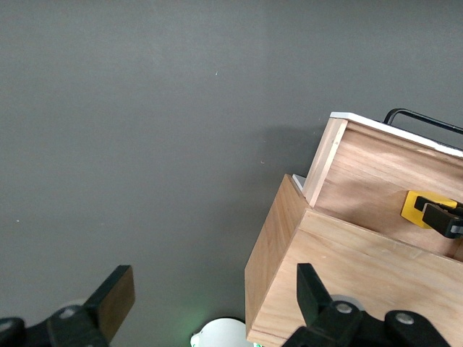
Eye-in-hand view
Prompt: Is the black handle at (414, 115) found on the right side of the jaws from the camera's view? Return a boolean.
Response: True

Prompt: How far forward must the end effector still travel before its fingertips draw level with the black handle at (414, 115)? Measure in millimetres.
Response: About 277 mm.

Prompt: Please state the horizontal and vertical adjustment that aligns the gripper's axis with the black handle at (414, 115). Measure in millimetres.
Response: Right: 288 mm; up: 133 mm.

